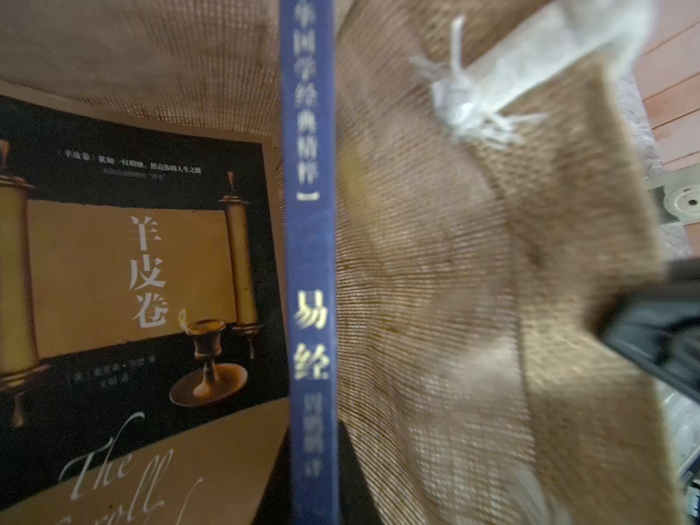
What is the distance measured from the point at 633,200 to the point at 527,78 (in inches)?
1.41

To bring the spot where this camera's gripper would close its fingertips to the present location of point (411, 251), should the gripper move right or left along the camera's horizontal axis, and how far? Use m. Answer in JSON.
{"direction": "right", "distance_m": 0.036}

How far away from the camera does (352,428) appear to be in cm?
16.6

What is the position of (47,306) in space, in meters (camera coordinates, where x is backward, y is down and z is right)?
(-0.098, 0.015, -0.114)

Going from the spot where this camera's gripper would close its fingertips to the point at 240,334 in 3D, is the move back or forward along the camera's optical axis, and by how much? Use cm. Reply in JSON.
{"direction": "forward", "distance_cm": 5.6}

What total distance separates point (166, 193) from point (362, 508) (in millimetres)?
141

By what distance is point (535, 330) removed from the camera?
0.10 m

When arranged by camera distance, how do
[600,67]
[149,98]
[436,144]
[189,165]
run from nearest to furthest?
[600,67] → [436,144] → [149,98] → [189,165]

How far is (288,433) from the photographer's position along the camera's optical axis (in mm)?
72

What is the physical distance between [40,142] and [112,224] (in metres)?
0.04

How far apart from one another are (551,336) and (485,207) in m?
0.04

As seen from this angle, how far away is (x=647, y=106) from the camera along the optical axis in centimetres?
63.2

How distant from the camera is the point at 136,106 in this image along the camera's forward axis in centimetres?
12.1

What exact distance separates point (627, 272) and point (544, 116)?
4.1 cm

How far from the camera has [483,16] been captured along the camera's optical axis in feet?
0.24

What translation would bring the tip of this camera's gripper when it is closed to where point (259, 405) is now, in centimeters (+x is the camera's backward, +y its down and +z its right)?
(-5.7, 1.9, -3.7)

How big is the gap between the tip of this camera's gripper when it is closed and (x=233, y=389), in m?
0.07

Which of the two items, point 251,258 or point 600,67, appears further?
point 251,258

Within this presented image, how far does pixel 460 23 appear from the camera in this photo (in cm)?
7.5

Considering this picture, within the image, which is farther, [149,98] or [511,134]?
[149,98]

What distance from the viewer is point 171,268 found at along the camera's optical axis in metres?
0.13

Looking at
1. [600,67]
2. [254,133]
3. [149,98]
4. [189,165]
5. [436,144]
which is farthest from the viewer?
[254,133]

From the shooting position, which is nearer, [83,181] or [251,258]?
[83,181]

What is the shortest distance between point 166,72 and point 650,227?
0.15 m

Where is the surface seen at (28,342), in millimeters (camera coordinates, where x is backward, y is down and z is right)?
(-92, 27, -116)

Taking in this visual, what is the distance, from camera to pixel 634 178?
7.6 cm

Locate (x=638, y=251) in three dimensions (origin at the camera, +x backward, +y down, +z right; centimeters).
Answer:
(-7.9, -0.2, 6.7)
